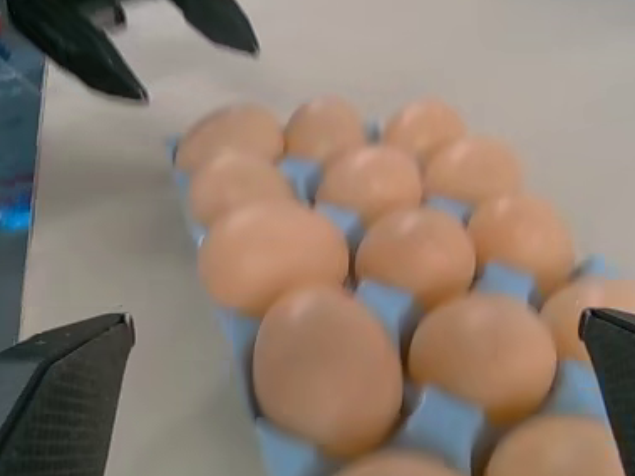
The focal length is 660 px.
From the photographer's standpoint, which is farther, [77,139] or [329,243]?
[77,139]

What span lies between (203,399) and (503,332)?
10.2cm

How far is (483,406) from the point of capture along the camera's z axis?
0.591 ft

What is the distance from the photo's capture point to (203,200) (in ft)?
0.819

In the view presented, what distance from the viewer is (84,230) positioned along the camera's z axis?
0.296 meters

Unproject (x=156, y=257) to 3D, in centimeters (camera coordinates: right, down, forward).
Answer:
(-6.9, 0.8, 28.6)

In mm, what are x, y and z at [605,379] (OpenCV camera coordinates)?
(42, 21, 95)

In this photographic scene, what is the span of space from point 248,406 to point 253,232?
0.055 m

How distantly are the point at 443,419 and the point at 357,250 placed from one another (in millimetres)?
82

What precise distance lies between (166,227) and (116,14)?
0.354 feet

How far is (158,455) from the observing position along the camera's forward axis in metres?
0.202

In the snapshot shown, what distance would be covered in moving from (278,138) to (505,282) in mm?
131

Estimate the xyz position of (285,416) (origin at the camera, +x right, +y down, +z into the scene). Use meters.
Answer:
(-0.008, 0.047, 0.171)

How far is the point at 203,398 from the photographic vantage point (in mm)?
223

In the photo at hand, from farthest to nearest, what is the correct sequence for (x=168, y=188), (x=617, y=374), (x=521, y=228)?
(x=168, y=188) > (x=521, y=228) > (x=617, y=374)

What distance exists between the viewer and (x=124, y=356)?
9.8cm

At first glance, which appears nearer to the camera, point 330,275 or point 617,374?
point 617,374

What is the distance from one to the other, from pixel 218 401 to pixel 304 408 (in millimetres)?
62

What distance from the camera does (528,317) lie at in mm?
192

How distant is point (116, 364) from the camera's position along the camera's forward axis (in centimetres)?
9.4

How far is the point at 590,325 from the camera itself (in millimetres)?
100

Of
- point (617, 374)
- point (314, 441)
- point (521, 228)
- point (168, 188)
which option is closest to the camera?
point (617, 374)
